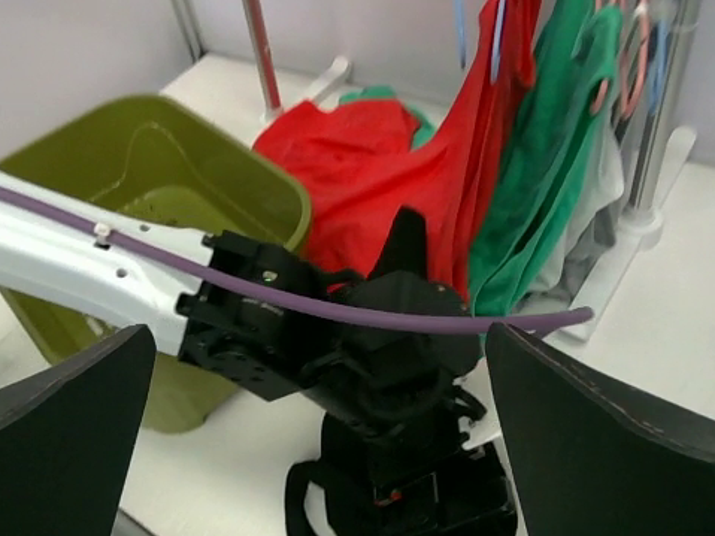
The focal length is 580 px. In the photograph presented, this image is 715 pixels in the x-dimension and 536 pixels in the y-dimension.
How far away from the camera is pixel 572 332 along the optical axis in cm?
60.4

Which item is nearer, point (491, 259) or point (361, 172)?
point (491, 259)

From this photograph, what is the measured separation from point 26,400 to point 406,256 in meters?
0.511

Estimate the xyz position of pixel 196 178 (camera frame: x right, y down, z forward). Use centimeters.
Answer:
(-21.6, -12.0, 76.6)

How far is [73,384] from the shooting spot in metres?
0.100

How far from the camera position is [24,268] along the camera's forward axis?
30.8 centimetres

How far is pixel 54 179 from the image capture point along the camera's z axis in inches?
27.66

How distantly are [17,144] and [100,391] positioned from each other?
3.128 feet

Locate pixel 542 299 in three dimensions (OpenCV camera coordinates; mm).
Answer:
(203, 34, 652)

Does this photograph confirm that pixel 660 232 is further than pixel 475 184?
Yes

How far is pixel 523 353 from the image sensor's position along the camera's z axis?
12.7cm

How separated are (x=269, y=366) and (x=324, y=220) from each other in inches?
15.08

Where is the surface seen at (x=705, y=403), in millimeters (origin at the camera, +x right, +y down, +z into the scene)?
(325, 127, 561)

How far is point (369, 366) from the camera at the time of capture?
342 millimetres

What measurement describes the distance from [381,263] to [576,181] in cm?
22.2

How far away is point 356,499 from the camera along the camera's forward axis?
0.491 m

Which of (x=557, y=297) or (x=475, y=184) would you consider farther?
(x=557, y=297)

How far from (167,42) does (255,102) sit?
27.0cm

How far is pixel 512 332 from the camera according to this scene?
0.445 ft

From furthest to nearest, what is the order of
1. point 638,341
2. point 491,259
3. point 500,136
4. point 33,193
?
1. point 638,341
2. point 491,259
3. point 500,136
4. point 33,193

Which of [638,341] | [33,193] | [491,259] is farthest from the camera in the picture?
[638,341]

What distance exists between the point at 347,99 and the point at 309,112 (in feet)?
0.239

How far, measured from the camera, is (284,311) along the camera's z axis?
33.3 cm
